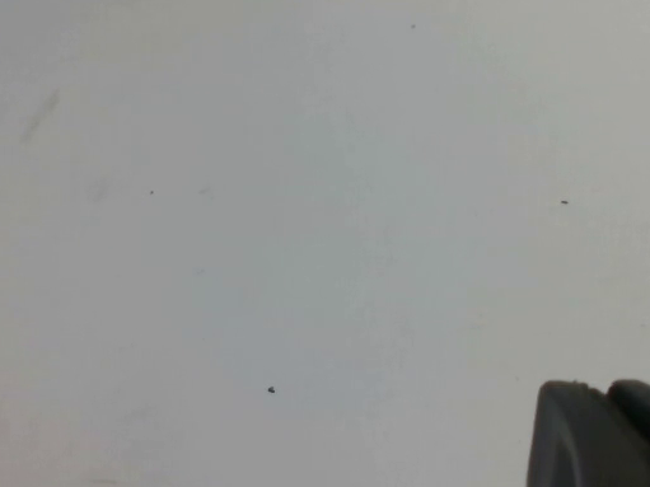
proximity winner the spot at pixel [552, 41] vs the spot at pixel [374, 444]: the spot at pixel [374, 444]
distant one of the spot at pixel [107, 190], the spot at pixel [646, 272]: the spot at pixel [107, 190]
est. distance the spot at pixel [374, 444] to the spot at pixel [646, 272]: 13.8 centimeters
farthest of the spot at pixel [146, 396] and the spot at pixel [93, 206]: the spot at pixel [93, 206]
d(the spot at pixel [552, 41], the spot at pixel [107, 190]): 26.9 centimeters
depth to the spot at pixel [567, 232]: 33.6 centimeters
